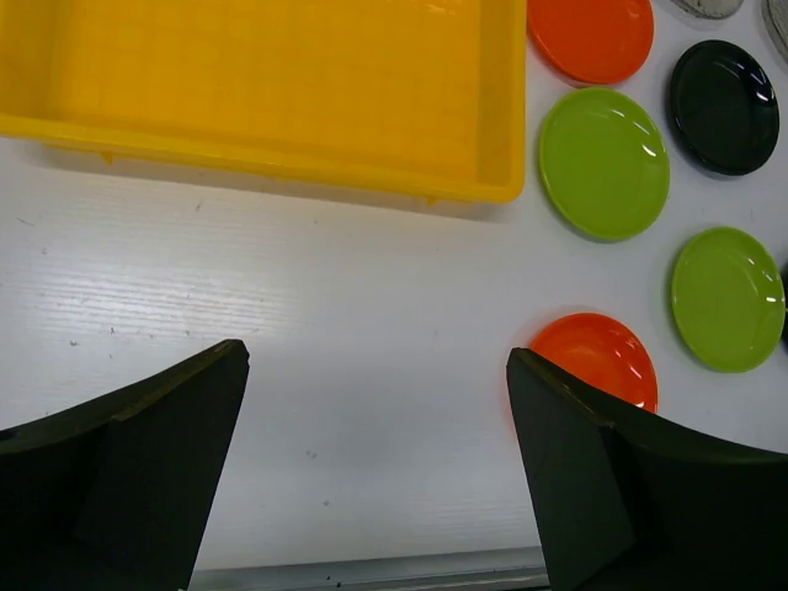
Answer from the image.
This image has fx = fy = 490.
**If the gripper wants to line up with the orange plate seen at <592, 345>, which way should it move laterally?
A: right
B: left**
A

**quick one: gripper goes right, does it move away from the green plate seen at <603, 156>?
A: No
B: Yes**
A

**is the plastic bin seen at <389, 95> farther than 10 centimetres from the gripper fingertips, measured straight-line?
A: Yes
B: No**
A

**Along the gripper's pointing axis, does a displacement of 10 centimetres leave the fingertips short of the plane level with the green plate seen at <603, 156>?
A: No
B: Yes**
B

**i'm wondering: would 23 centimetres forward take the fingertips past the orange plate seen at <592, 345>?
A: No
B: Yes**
B

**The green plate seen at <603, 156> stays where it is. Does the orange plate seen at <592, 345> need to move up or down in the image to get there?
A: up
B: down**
A

